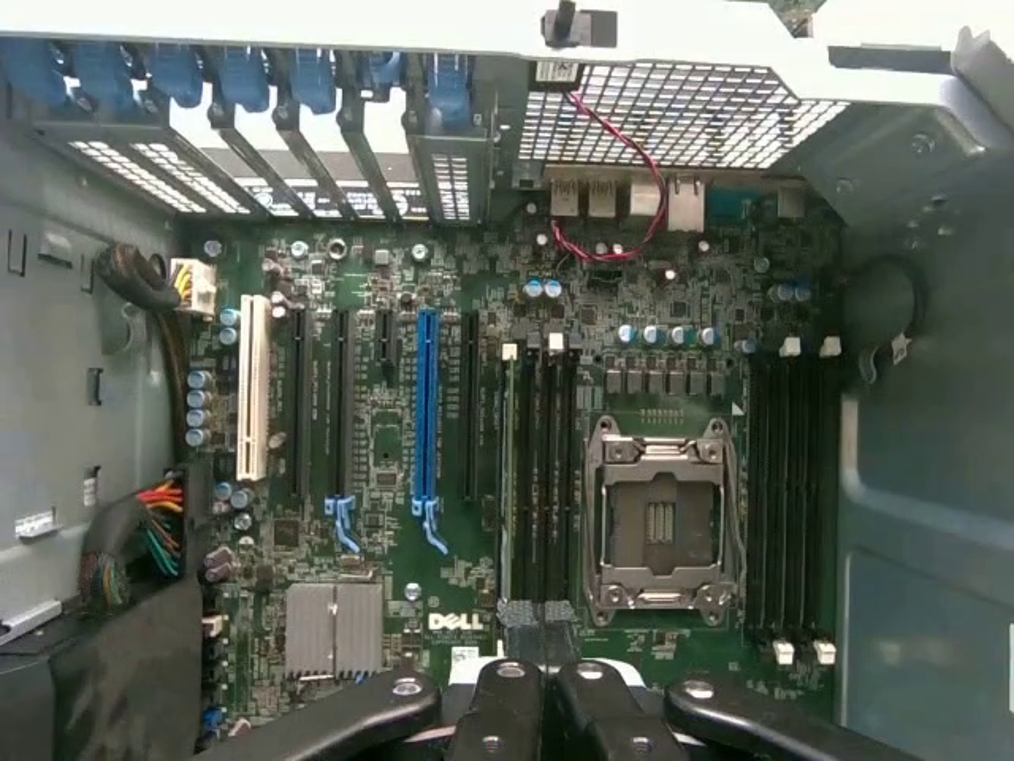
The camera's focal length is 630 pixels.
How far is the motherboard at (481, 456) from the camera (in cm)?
31.2
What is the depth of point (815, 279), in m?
0.319
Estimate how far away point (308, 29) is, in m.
0.158
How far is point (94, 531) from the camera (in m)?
0.236
